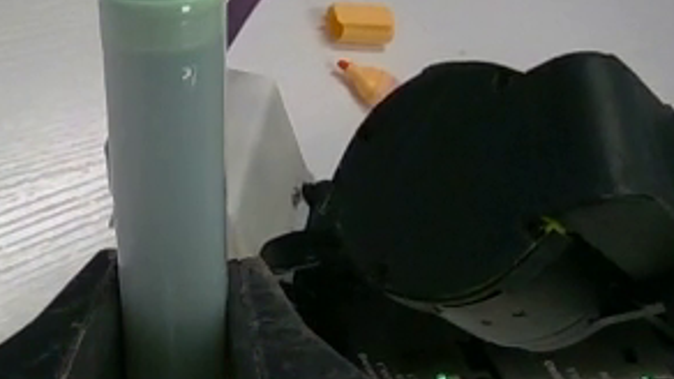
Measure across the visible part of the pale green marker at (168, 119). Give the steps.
True span ≈ 1.4 cm
Opposite edges: (110, 120), (223, 119)
Span in pixels = √((223 − 110)² + (120 − 119)²) = 113 px
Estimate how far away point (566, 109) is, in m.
0.188
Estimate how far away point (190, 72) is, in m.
0.104
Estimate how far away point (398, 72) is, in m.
0.541
